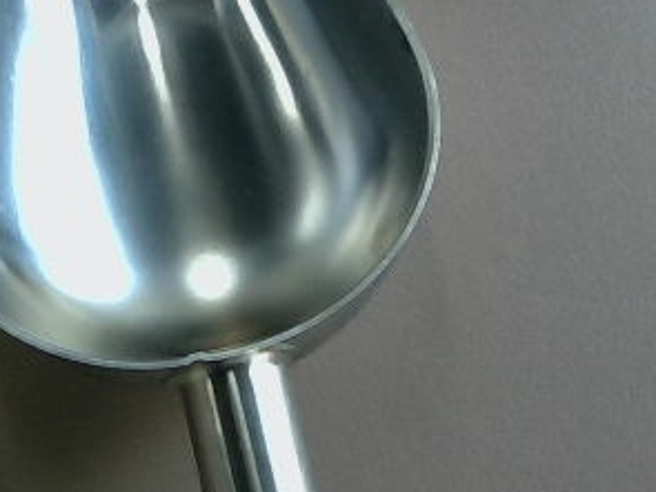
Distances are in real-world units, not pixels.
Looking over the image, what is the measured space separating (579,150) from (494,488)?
7.5 cm

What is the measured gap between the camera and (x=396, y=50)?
197mm

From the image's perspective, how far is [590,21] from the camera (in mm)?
241

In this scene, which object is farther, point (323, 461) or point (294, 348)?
point (323, 461)

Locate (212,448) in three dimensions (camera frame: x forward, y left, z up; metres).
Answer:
(0.170, 0.019, -0.033)

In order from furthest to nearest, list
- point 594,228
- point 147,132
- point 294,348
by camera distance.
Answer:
point 594,228, point 147,132, point 294,348

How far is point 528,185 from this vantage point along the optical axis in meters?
0.232

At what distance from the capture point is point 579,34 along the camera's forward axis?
0.789 feet

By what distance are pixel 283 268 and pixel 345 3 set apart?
5.5 cm

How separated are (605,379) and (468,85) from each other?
0.069 m

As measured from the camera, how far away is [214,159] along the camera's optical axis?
0.676 ft

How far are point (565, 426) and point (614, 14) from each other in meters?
0.093

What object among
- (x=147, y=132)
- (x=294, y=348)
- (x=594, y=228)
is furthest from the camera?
(x=594, y=228)

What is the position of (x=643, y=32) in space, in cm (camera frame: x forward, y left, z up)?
(24.2, -7.1, 4.8)

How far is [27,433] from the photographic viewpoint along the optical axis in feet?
0.701

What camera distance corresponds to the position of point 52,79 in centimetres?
21.0

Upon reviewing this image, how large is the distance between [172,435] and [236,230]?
4.8cm

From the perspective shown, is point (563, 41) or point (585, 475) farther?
point (563, 41)

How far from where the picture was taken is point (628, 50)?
9.46 inches

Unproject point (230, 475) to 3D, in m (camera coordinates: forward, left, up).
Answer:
(0.169, 0.016, -0.037)

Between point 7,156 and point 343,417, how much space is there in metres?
0.087

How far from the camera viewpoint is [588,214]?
0.231 meters
